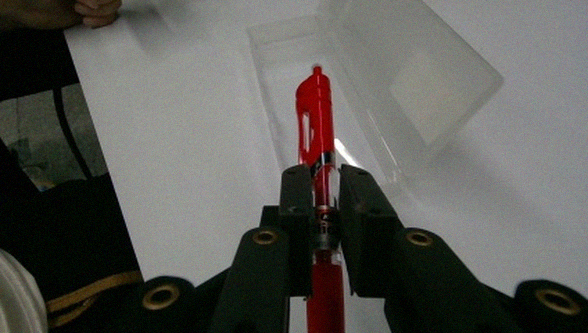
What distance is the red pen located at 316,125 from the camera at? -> 10.6 centimetres
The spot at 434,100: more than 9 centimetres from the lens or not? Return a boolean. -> True
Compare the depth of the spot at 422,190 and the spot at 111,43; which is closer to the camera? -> The spot at 422,190
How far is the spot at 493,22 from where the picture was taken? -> 30.2 centimetres
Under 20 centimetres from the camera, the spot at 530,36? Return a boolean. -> False
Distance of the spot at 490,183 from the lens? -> 19.5 centimetres
